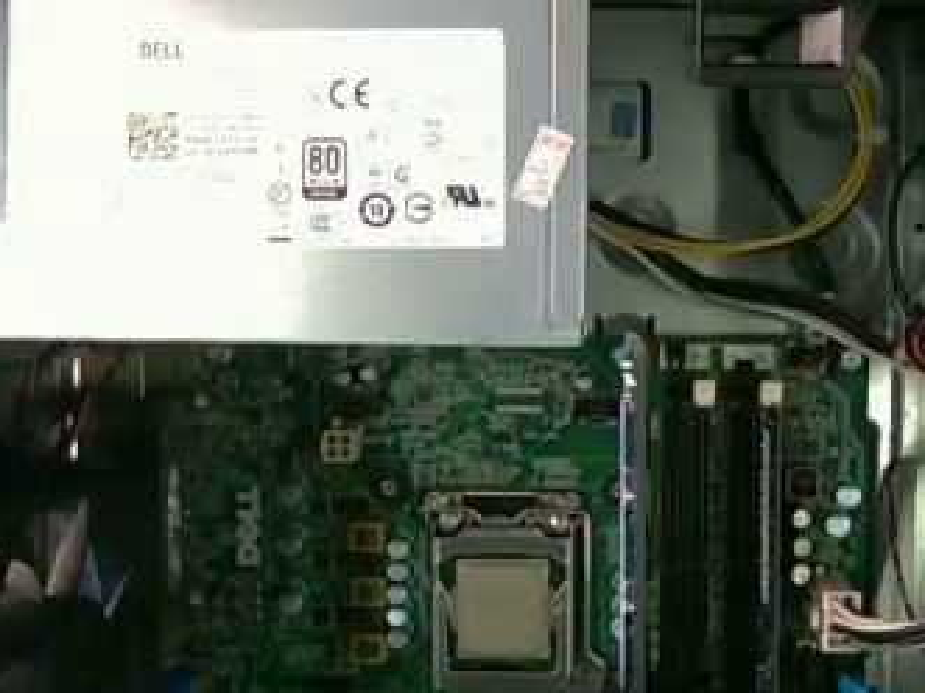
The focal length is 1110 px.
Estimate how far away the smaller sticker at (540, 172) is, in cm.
22.2
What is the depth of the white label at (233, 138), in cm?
22.1
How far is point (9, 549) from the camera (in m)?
0.23
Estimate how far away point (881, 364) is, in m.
0.37
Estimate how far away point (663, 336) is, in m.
0.36
